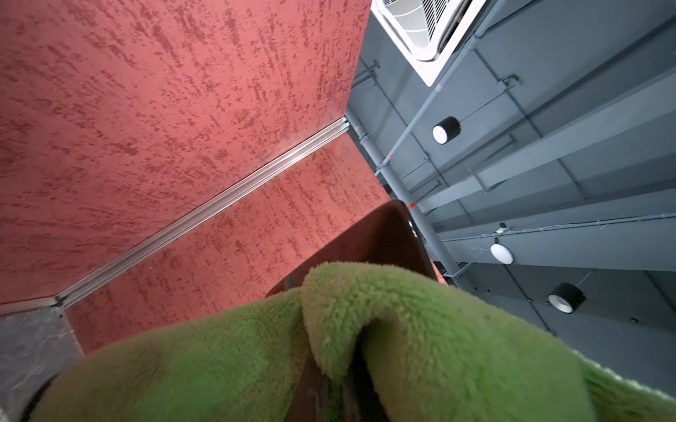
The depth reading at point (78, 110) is 0.288 m.
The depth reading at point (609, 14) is 1.476 m.
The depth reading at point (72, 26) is 0.222 m.
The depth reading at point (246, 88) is 0.416 m.
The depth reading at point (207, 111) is 0.410 m.
